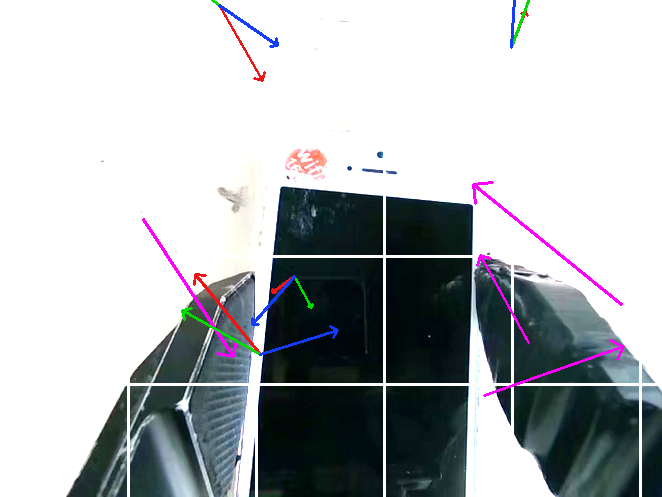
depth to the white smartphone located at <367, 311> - 9.7 centimeters
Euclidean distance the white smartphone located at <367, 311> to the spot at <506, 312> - 3.0 centimeters
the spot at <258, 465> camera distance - 9.1 centimeters
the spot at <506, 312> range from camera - 8.4 centimeters
